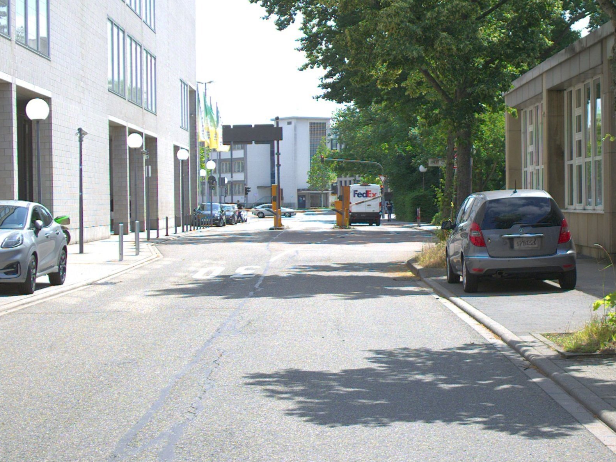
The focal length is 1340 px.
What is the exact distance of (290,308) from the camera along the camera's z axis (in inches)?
732

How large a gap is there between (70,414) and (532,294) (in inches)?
475

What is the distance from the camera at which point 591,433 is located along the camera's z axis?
8.80 m

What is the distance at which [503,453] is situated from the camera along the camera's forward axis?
26.6 feet

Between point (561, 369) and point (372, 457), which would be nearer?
point (372, 457)

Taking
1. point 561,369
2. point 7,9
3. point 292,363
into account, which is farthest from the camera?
point 7,9

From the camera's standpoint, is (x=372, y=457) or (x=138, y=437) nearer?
(x=372, y=457)

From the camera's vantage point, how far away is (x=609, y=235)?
30.4 m

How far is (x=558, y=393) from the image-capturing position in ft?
34.4

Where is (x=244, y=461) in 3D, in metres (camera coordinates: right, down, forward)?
(-0.37, 1.34, 7.87)

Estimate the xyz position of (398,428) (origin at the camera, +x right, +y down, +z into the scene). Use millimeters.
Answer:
(614, 1324, 9030)

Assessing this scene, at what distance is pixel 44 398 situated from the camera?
10.5 metres

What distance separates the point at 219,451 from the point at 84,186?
3847 cm

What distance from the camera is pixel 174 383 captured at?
11.1 m

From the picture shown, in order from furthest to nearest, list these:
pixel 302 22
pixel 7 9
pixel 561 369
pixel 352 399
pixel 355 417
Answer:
pixel 302 22 → pixel 7 9 → pixel 561 369 → pixel 352 399 → pixel 355 417

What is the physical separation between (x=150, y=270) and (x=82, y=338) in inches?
597

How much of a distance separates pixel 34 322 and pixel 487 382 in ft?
25.1

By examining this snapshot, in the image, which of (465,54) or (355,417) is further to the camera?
(465,54)

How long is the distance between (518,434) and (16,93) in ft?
100

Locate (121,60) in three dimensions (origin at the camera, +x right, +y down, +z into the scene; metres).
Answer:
(-7.69, -6.99, 55.19)

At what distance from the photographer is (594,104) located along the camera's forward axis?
3267 centimetres

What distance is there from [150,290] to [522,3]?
32.2ft

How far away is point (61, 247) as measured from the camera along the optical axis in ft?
77.0
